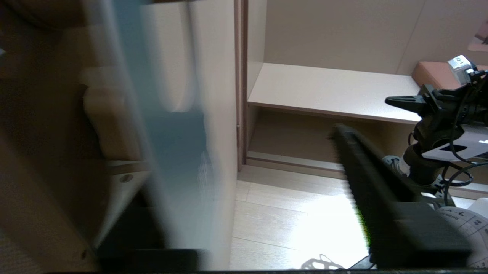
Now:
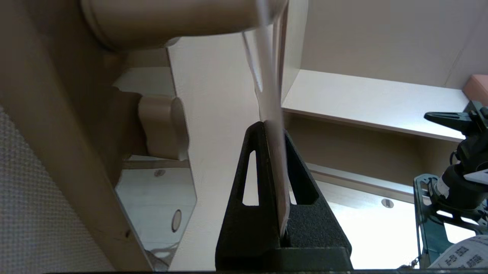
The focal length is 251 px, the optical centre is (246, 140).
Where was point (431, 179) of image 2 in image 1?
[393, 160]
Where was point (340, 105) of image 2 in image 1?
[305, 96]
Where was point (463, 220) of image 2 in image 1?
[423, 195]
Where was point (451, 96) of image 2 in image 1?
[403, 82]
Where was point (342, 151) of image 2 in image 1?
[309, 141]
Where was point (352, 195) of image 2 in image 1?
[323, 182]
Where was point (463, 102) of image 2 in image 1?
[414, 87]
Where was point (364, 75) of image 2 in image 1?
[324, 66]
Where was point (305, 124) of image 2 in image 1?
[272, 117]
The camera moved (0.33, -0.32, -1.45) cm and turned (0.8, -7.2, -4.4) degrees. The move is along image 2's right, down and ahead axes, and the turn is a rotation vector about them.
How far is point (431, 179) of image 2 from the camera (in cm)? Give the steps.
Match in image 1: (393, 160)
Lens distortion: small
With the camera's turn undone = (393, 160) rotated by (-0.8, 7.2, 4.4) degrees = (437, 179)
Parallax in x = 437 - 431 = 6 px, too small to triangulate
Estimated depth: about 63.9 cm
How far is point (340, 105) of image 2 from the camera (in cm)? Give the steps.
Match in image 1: (305, 96)
Lens distortion: small
With the camera's turn undone = (305, 96) rotated by (-0.8, 7.2, 4.4) degrees = (343, 104)
Parallax in x = 343 - 340 = 3 px, too small to triangulate
Estimated depth: about 121.0 cm
